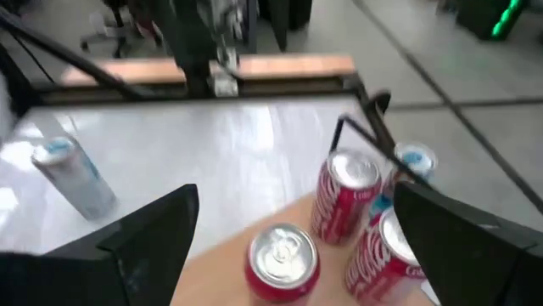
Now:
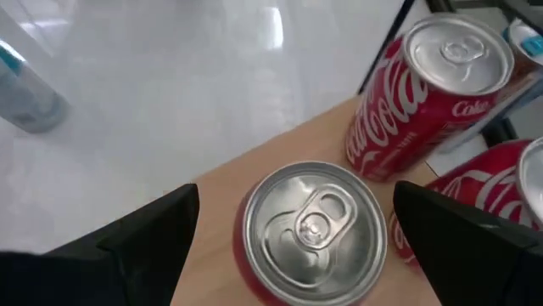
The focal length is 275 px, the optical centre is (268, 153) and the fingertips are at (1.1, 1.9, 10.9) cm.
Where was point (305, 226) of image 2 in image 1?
[278, 251]
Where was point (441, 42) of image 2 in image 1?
[345, 161]
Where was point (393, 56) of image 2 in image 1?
[323, 169]
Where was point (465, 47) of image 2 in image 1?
[357, 163]
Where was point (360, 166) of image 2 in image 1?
[321, 234]
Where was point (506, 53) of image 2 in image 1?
[377, 166]
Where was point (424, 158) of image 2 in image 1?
[358, 226]
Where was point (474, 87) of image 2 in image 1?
[362, 184]
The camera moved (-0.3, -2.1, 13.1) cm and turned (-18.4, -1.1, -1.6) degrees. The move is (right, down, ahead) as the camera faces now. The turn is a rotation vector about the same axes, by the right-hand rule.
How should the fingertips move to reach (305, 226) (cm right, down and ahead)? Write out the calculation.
Same point in image 1: (278, 251)
Lens distortion: small
Corrected for the turn = (278, 251) rotated by (18.4, 1.1, 1.6) degrees = (281, 159)
Parallax in y = 159 - 226 = -67 px
Pixels from centre = 159 - 153 = 6 px
Depth = (focal length * move down - pixels from centre * move ahead) / parallax = (275 * (-2.1) - 6 * 13.1) / (-67) = (-577.5 - 78.6) / (-67) = -656.1 / (-67) = 9.8 cm
Right of the camera = (x - centre x) * depth / focal length = (305 - 268) * 9.8 / 275 = 1.3 cm
Down from the camera = (y - centre y) * depth / focal length = (226 - 153) * 9.8 / 275 = 2.6 cm
From the fingertips = (right, down, depth) - fingertips = (1.3, 2.6, 9.8) - (1.1, 1.9, 10.9) = (0.2, 0.7, -1.1) cm
Would closing now pinch that exact spot? yes
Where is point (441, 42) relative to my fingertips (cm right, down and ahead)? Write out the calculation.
Same point in image 1: (345, 161)
Lens distortion: small
Corrected for the turn = (345, 161) rotated by (18.4, 1.1, 1.6) degrees = (355, 73)
Parallax in x = 355 - 441 = -86 px
Pixels from centre = 355 - 268 = 87 px
Depth = (focal length * move right - pixels from centre * move ahead) / parallax = (275 * (-0.3) - 87 * 13.1) / (-86) = (-82.5 - 1139.7) / (-86) = -1222.2 / (-86) = 14.2 cm
Right of the camera ≈ 9.1 cm
Down from the camera ≈ -5.8 cm
From the fingertips = (right, down, depth) - fingertips = (9.1, -5.8, 14.2) - (1.1, 1.9, 10.9) = (8.0, -7.7, 3.3) cm
Would closing now pinch that exact spot? no
